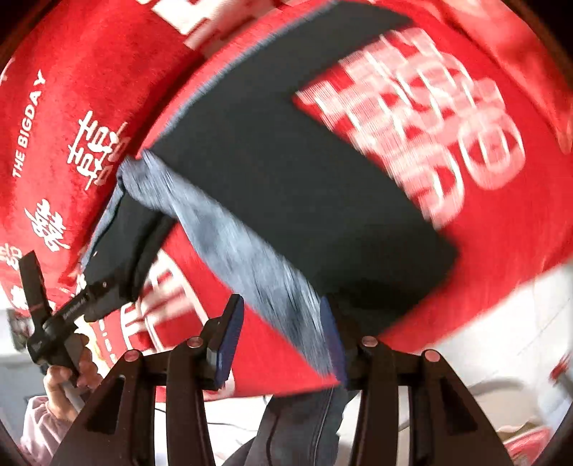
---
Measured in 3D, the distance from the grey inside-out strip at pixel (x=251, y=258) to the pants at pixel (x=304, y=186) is 7.9cm.
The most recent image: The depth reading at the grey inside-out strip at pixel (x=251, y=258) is 19.9cm.
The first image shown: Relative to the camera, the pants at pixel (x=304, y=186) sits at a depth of 18.1cm.
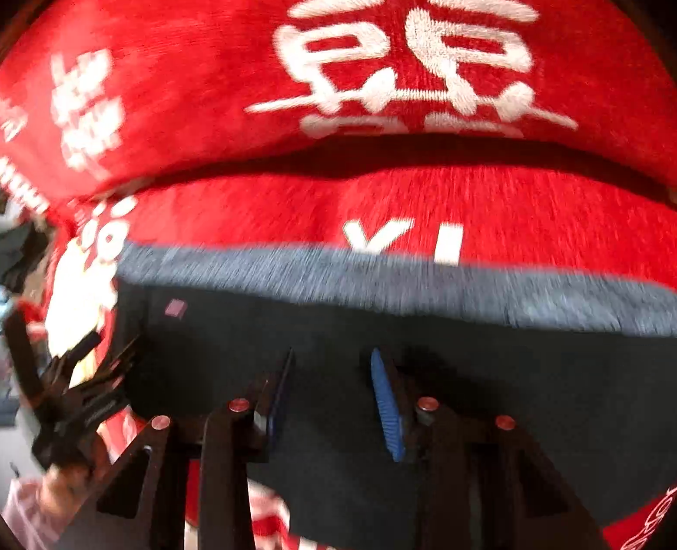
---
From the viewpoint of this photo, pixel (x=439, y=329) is 15.4cm away.
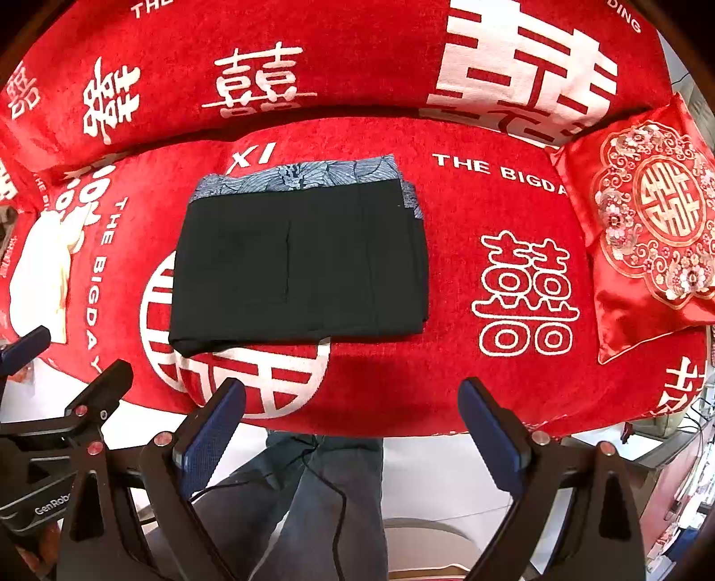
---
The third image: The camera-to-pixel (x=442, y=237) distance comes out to 33.8cm.
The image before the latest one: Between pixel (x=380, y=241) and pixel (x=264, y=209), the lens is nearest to pixel (x=380, y=241).
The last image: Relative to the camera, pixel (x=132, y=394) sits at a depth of 34.0cm.
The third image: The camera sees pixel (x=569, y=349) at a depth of 30.5cm.
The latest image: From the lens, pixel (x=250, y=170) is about 39.0cm away.
